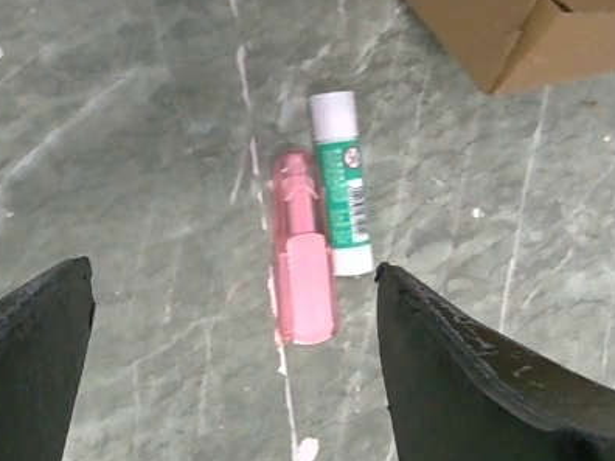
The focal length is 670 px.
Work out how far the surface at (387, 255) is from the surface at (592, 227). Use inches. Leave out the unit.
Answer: 5
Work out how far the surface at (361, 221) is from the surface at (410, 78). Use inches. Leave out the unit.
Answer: 3
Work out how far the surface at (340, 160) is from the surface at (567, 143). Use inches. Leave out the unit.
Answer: 6
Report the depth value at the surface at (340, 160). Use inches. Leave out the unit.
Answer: 12
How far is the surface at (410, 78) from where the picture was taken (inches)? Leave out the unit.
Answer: 13
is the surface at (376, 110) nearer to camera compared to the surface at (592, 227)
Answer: yes
